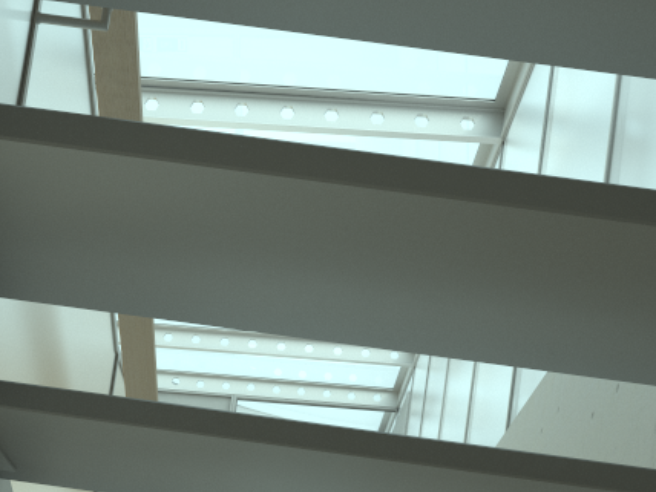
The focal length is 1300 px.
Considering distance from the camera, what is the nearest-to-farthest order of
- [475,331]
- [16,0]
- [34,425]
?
[475,331]
[34,425]
[16,0]

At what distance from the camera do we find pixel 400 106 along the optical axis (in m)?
9.43

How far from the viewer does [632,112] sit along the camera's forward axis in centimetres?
525

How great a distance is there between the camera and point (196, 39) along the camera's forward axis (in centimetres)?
882

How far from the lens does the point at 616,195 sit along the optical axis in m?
1.47

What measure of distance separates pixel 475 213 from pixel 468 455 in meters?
0.48

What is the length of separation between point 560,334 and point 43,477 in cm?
95

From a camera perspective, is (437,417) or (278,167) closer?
(278,167)

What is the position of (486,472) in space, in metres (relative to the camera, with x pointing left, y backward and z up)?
(-0.23, -1.84, -0.31)

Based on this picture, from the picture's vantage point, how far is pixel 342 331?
73.0 inches

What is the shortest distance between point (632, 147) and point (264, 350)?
9.27 metres

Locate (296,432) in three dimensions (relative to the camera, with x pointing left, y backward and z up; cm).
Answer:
(4, -185, -25)

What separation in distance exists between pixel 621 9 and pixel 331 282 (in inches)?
18.7

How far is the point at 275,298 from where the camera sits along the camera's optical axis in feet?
5.81

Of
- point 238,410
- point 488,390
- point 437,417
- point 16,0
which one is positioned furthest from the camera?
point 238,410

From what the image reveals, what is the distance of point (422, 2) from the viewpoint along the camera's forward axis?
4.74ft

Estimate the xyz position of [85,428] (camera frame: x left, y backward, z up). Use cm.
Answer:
(35, -189, -25)

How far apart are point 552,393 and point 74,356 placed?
2979 millimetres

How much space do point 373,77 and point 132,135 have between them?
7.76 metres

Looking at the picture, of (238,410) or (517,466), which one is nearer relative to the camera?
(517,466)

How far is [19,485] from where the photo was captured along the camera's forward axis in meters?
2.53

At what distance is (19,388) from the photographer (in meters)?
1.85

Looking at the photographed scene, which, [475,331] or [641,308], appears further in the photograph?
[475,331]
